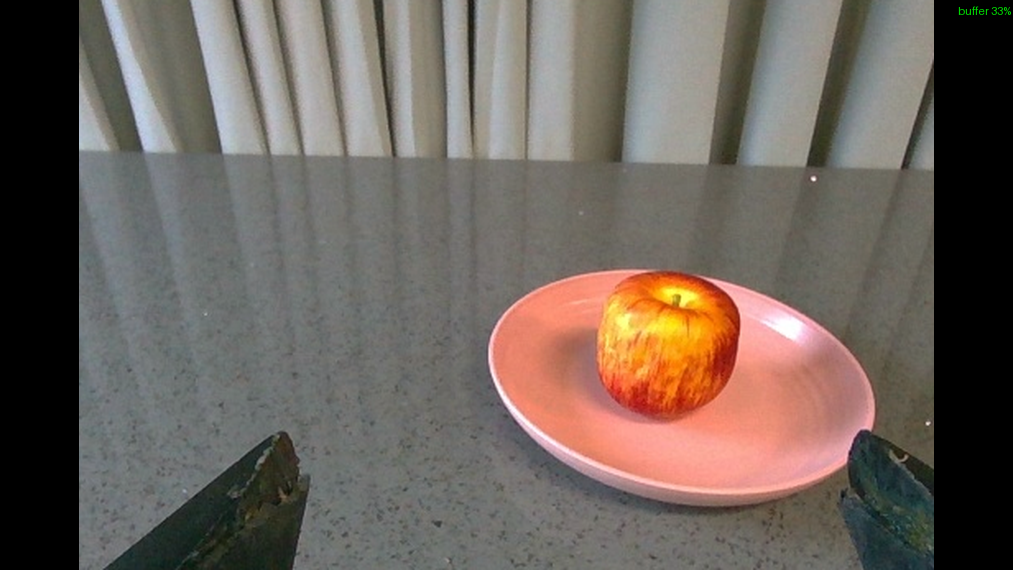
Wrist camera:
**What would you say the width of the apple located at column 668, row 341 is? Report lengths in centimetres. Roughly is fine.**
Around 7 cm across.

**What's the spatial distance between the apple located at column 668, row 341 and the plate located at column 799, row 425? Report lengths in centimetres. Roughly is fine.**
About 9 cm apart.

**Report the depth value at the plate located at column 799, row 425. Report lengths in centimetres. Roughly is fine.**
Roughly 33 cm.

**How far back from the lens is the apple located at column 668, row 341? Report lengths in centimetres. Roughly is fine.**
It's about 30 cm away.

